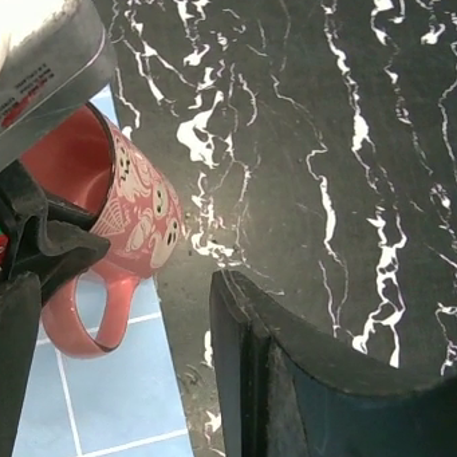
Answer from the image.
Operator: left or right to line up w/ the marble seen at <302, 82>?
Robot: Right.
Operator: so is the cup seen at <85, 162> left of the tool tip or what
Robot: Yes.
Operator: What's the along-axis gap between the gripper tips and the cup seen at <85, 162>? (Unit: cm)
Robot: 13.3 centimetres.
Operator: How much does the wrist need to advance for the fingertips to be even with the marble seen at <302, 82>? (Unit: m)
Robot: 0.250 metres.
